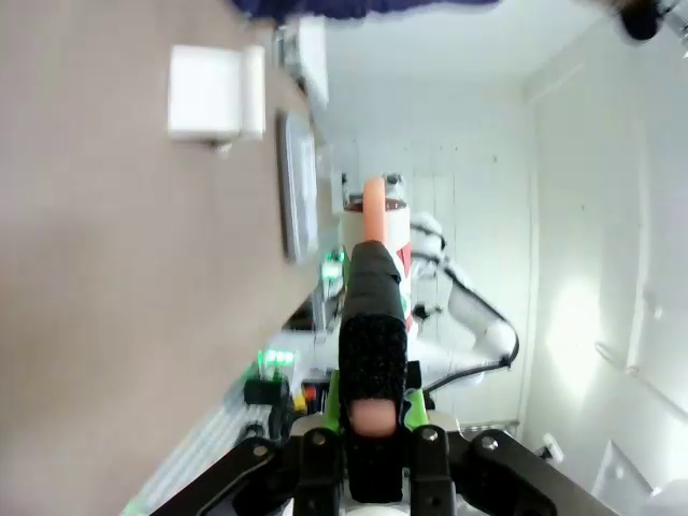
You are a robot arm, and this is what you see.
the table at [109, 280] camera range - 0.28 metres
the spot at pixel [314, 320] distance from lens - 2.47 metres
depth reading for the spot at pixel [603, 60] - 2.00 metres
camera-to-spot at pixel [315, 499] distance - 0.08 metres
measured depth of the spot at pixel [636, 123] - 1.79 metres
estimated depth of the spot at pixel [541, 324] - 3.57 metres
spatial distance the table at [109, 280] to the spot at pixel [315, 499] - 0.28 metres
